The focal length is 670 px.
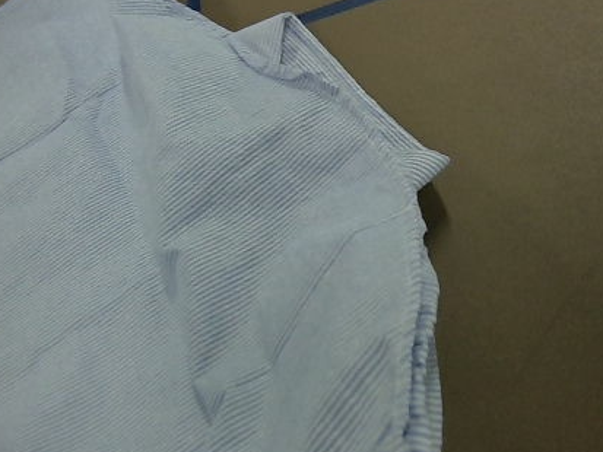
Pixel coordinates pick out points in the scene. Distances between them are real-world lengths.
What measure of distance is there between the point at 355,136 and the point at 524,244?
0.304ft

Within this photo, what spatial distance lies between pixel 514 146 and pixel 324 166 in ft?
0.322

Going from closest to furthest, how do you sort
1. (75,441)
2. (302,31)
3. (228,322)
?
(228,322), (75,441), (302,31)

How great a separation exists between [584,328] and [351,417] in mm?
139

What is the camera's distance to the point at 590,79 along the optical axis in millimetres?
328

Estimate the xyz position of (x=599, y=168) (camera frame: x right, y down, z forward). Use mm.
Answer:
(139, -27, 308)

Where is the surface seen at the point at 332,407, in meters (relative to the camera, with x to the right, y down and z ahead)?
(0.009, 0.053, 0.199)

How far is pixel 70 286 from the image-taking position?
0.352 meters

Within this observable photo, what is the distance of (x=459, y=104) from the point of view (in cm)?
34.9

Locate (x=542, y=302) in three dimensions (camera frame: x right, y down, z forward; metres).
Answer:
(0.106, 0.034, 0.292)

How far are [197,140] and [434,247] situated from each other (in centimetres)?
12.3

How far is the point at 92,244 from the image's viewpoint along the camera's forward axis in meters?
0.356

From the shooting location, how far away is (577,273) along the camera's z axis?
0.959ft

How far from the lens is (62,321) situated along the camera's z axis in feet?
1.133

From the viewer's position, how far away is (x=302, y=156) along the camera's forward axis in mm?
309

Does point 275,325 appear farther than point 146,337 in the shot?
No

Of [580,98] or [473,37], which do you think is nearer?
[580,98]

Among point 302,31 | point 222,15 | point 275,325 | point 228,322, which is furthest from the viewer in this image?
point 222,15

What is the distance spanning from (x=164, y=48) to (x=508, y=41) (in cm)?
18.6

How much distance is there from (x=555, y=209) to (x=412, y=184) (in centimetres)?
6.7

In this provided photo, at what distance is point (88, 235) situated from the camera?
1.175 ft

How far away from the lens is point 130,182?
13.99 inches

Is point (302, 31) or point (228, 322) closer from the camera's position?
point (228, 322)
